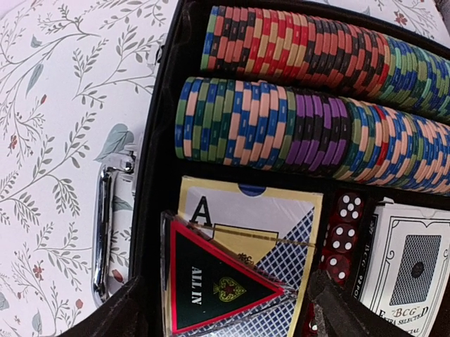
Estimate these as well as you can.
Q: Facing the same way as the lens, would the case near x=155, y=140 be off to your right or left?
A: left
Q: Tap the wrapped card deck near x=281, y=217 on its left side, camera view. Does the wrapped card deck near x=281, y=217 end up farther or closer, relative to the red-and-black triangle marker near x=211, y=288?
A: farther
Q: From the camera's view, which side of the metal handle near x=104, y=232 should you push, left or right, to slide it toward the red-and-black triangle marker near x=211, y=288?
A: left
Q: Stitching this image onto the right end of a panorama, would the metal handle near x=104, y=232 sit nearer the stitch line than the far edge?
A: yes
